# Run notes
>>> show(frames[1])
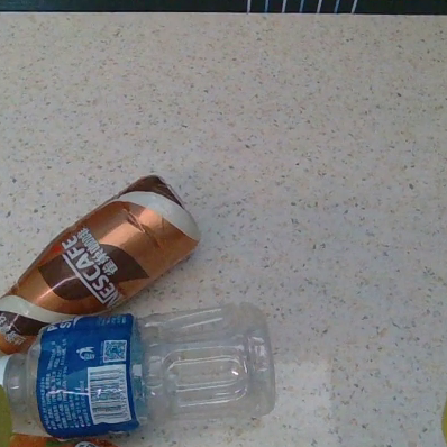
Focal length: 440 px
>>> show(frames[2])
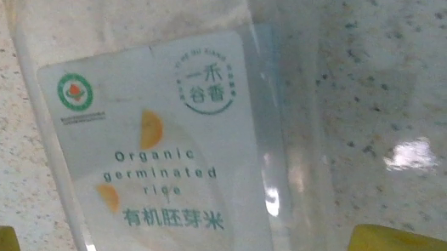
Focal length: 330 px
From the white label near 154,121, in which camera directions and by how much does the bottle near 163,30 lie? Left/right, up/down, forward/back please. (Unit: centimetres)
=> right 0.3, up 2.2 and back 0.8
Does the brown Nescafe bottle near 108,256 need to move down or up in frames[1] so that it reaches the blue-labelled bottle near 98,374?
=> down
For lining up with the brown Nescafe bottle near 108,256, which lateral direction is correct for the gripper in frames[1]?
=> left
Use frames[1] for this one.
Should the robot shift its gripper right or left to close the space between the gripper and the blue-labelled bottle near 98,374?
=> left
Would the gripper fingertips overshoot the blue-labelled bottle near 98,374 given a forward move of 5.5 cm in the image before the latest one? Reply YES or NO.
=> NO
